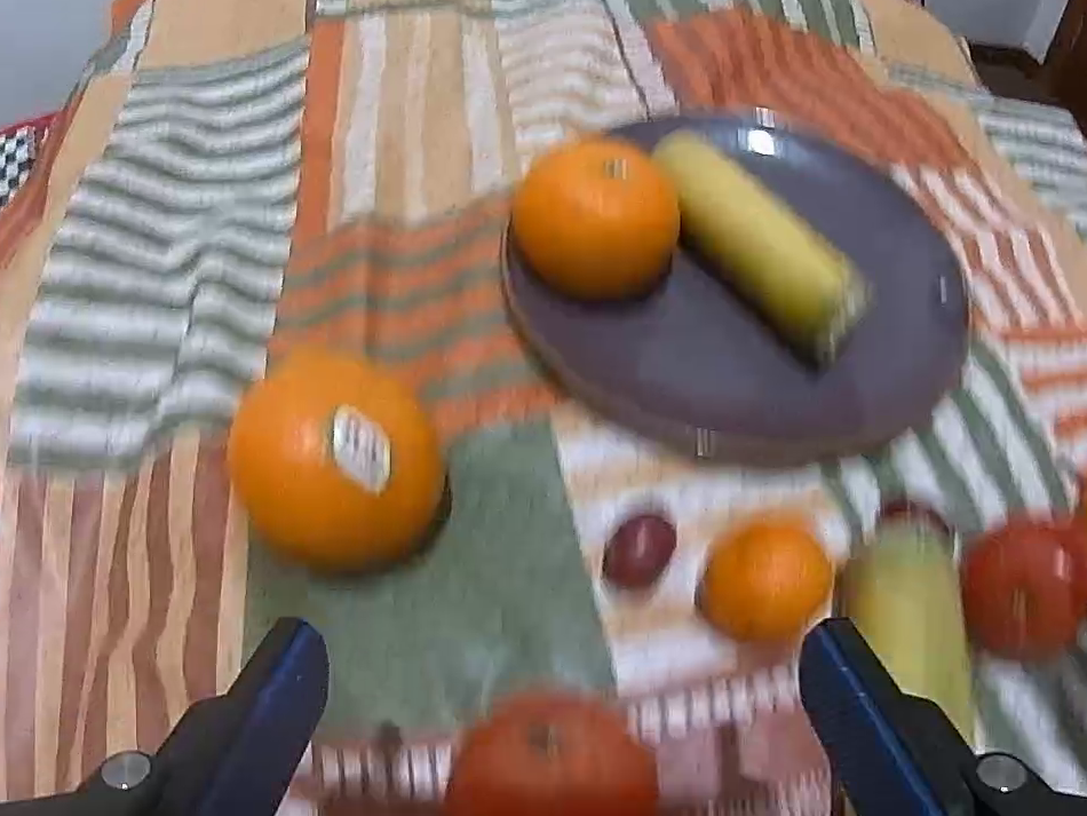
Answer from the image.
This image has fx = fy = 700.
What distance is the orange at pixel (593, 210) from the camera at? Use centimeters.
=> 23.8 centimeters
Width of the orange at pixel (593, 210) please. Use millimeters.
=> 62 millimeters
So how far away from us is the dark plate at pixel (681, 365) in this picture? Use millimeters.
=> 252 millimeters
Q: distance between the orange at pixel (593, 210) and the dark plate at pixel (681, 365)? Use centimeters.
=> 6.4 centimeters
